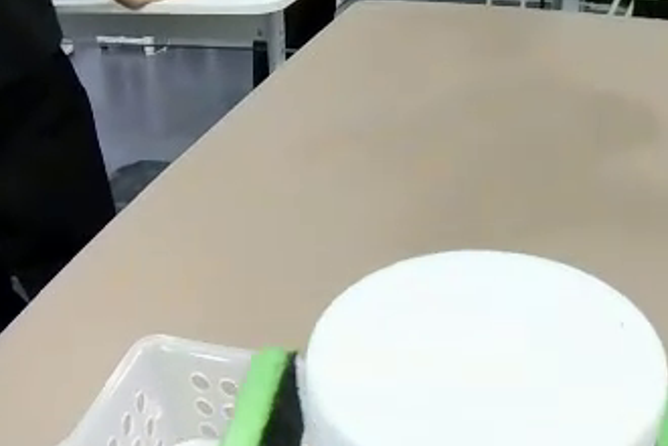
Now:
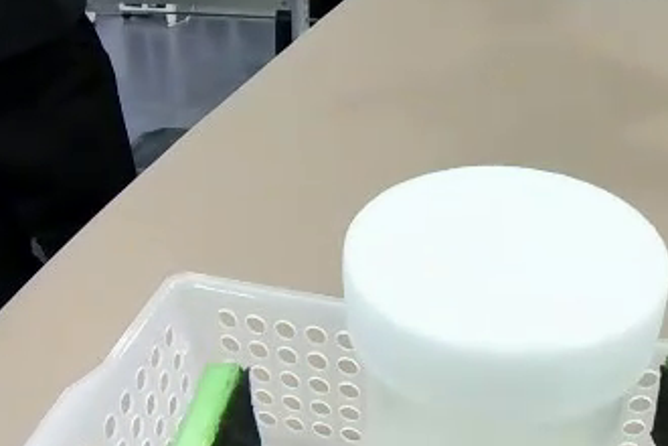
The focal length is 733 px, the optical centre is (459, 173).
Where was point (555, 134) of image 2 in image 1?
[536, 169]
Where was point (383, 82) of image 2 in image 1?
[360, 118]
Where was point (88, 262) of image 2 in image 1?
[61, 313]
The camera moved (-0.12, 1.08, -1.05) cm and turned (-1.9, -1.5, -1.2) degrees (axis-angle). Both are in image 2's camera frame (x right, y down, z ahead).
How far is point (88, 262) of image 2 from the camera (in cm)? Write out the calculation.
Same point in image 1: (61, 313)
Lens distortion: too large to triangulate
Depth by eye ≈ 38.9 cm
